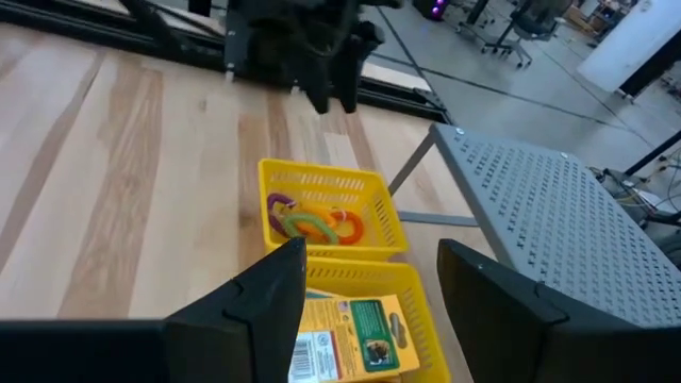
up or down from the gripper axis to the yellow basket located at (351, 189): Down
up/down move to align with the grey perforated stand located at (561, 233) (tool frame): Down 0.09 m
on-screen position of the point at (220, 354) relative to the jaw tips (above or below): Below
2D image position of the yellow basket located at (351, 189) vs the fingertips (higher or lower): Higher
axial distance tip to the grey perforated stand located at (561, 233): 0.18 m
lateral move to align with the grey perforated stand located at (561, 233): Right 0.19 m
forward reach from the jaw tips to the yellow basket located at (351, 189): 0.31 m
